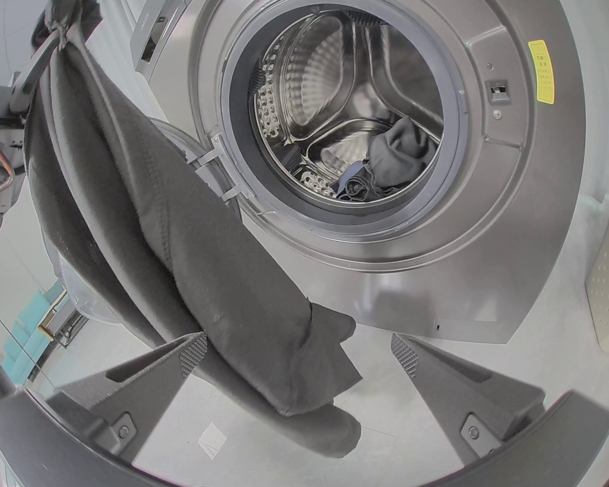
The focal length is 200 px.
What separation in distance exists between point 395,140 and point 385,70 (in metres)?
0.184

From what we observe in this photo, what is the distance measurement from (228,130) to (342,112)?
12.05 inches

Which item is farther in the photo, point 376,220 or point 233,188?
point 233,188

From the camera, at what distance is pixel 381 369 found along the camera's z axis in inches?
15.37

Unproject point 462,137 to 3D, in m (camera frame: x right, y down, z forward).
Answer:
(0.151, -0.098, 0.144)

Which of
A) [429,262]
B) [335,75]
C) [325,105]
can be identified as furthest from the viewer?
[325,105]

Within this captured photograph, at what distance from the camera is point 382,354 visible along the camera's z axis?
1.364ft

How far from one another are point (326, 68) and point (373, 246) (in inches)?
16.86

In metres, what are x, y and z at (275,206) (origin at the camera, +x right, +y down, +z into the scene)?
(-0.051, -0.065, 0.345)

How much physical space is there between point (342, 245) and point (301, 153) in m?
0.376

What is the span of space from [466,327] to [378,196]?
306mm

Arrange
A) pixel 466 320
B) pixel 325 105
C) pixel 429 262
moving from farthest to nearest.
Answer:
pixel 325 105
pixel 466 320
pixel 429 262

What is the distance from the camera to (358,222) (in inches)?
11.97

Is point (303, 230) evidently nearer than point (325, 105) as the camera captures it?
Yes

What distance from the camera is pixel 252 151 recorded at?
316mm

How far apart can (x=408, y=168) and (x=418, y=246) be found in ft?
0.428

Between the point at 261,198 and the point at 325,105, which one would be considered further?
the point at 325,105

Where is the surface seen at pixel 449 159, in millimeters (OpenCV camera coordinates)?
(148, -83, 165)

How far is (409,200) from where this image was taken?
0.248 meters

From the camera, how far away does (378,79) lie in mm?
331

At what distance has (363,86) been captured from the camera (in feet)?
1.170

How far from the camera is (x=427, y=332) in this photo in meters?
0.374

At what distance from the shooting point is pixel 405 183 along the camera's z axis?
0.963ft
